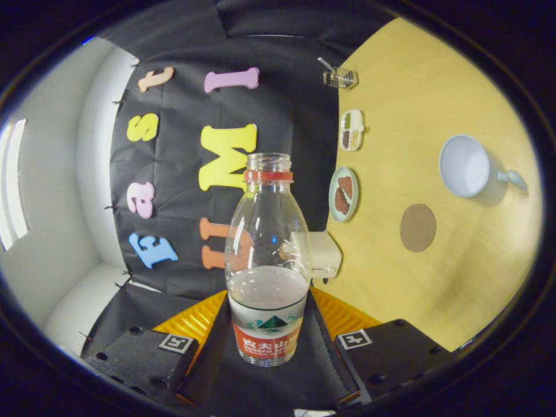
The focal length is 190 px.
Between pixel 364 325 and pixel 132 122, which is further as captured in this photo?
pixel 132 122

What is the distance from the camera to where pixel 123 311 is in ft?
2.344

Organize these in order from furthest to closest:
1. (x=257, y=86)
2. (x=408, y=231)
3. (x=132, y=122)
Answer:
(x=132, y=122)
(x=257, y=86)
(x=408, y=231)

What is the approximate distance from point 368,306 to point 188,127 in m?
1.126

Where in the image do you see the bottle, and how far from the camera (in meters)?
(267, 260), 0.104 meters

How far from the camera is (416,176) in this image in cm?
31.2

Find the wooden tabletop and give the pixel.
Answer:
(445, 278)

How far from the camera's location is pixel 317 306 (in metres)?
0.105

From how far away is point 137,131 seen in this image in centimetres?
83.3

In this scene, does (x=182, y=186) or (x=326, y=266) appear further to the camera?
(x=182, y=186)

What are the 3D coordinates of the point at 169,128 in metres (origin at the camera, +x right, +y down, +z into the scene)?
(-0.574, -0.511, 0.822)

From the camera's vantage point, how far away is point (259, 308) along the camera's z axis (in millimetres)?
100

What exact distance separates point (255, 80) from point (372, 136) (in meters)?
0.652

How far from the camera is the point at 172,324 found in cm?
7.8

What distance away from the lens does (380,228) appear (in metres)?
0.431

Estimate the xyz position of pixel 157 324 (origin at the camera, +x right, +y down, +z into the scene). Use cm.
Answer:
(-68.6, 76.8, 73.0)

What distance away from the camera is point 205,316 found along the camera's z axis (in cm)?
9.2

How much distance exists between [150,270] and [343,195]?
131.5 cm

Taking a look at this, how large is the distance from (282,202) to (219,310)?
0.090 metres
